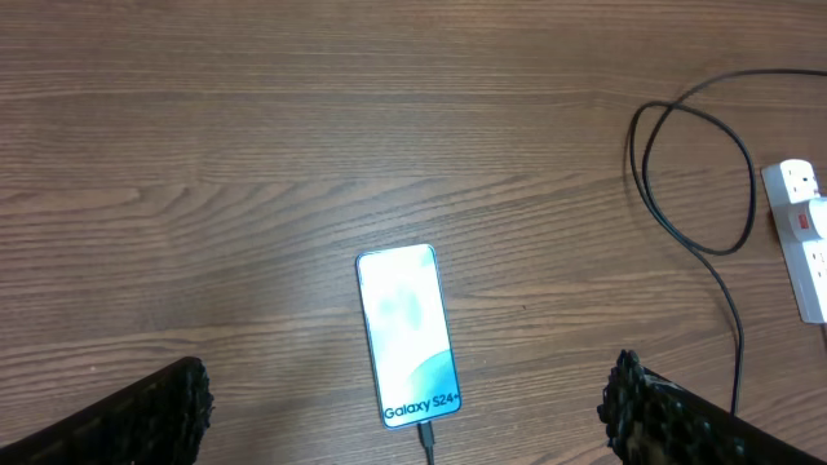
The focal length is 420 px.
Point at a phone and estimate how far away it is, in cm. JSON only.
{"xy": [401, 288], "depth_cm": 39.1}
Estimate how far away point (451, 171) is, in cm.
43.6
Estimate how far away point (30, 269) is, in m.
0.33
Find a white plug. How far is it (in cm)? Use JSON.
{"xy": [796, 202], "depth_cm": 52.5}
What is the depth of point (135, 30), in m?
0.38
